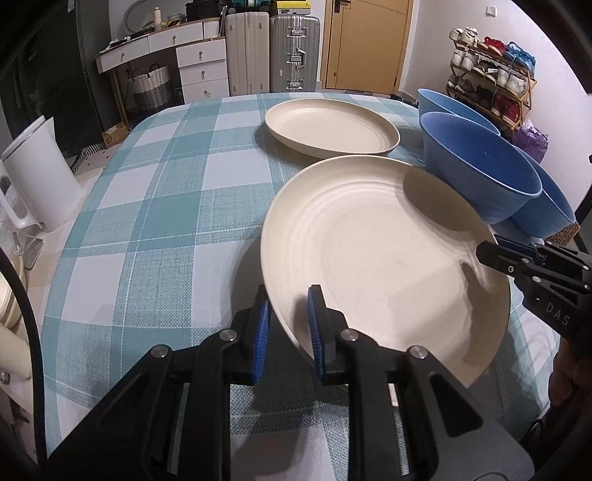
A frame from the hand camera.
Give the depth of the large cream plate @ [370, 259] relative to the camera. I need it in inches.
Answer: 6.5 in
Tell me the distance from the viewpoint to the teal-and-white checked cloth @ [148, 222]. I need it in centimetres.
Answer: 21.7 cm
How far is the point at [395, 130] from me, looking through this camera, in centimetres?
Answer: 32.3 cm
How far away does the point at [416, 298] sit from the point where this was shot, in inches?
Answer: 5.7 in
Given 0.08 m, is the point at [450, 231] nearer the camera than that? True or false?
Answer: false
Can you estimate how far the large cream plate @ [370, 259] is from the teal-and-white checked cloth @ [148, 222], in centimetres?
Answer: 23.0 cm
